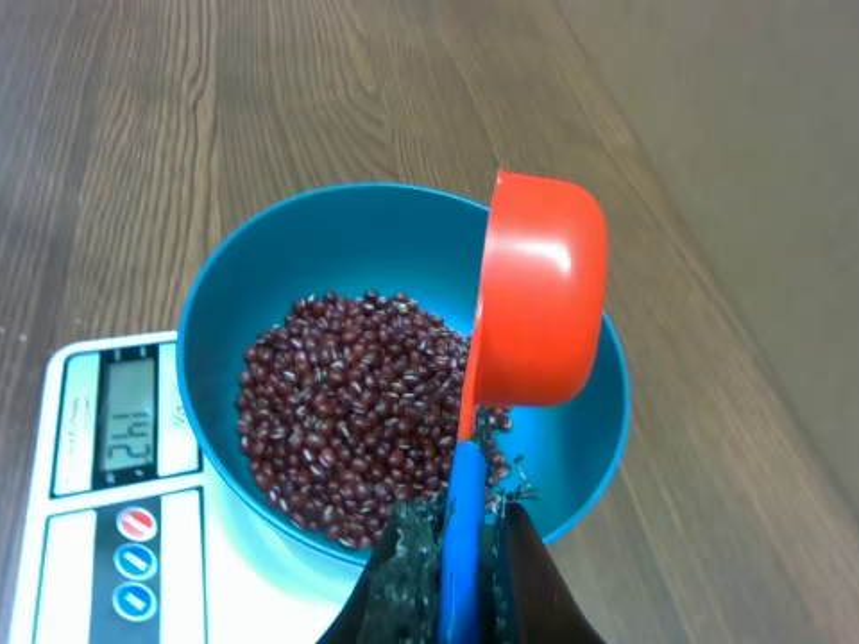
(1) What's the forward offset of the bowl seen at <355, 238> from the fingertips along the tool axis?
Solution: 0.190 m.
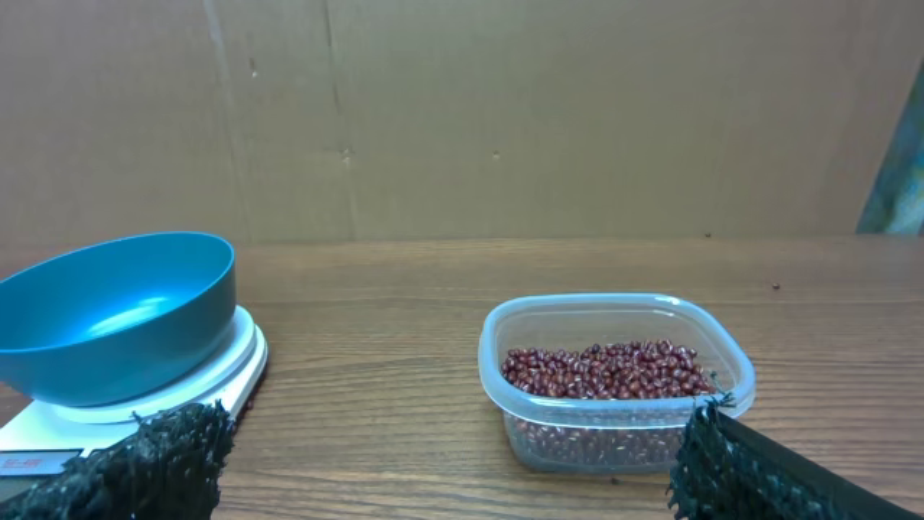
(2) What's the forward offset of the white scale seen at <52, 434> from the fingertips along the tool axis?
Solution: 0.161 m.
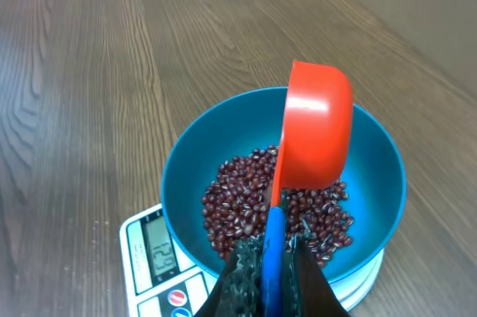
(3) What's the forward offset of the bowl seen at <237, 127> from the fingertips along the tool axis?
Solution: 0.191 m.
